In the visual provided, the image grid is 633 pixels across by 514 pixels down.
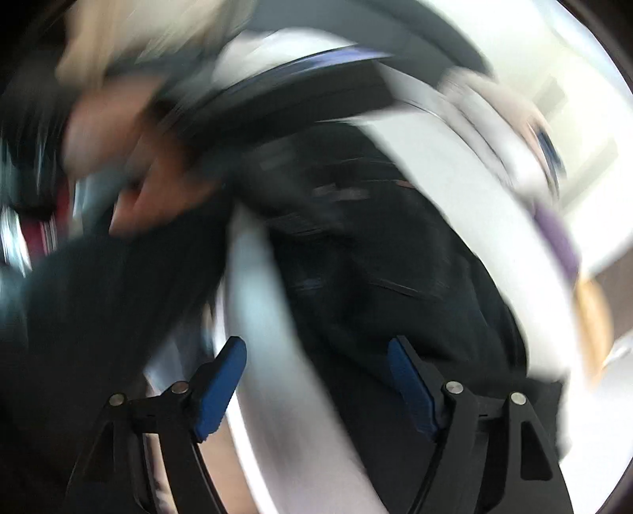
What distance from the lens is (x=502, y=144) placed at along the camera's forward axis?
732 mm

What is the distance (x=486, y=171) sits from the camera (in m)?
0.69

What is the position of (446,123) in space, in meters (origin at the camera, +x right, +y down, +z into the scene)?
(0.664, -0.774, 0.944)

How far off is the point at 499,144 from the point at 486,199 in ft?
1.99

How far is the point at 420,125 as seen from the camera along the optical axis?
0.64 meters

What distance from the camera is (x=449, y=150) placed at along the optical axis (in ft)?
1.97

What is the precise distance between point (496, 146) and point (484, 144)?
0.07m

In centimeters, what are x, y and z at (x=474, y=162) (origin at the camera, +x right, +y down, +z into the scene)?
(57.1, -40.7, 68.0)

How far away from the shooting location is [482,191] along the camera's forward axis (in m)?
0.51

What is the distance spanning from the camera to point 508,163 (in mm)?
728

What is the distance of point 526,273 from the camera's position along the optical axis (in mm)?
376

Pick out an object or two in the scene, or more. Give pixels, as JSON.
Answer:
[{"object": "dark pants", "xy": [395, 276]}]

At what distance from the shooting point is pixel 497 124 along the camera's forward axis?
2.383 ft
